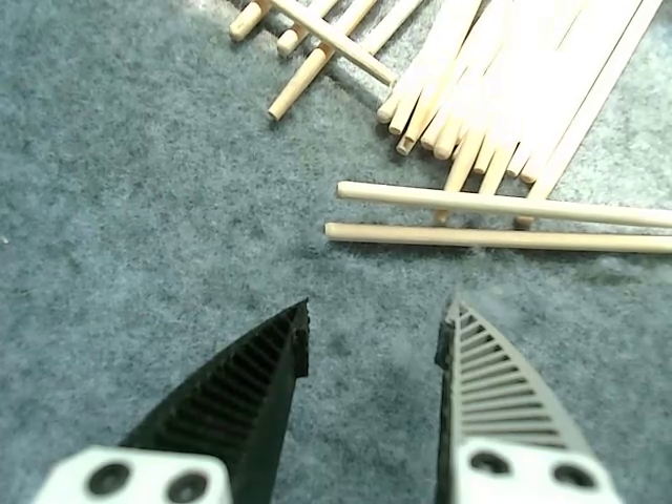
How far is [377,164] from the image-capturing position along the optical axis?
19.1 cm

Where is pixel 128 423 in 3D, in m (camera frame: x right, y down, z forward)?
(-0.080, 0.066, 0.184)

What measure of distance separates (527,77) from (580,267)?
76 mm

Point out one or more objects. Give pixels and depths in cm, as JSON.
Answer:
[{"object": "chopsticks", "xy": [494, 106], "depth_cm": 18.4}]

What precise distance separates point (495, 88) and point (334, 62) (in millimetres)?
69

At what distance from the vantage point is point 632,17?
18.4 cm

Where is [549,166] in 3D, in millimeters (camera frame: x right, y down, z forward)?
(80, -32, 177)

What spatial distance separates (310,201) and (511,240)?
8.0 cm

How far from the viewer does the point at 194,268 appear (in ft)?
0.640

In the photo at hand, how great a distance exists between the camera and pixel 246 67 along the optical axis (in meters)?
0.211

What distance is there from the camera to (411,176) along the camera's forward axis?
7.40 inches

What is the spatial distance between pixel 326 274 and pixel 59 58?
16.4 centimetres

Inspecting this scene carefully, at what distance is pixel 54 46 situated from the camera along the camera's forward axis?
224 mm

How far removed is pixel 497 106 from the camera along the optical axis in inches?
7.25

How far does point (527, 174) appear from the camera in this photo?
0.581 ft
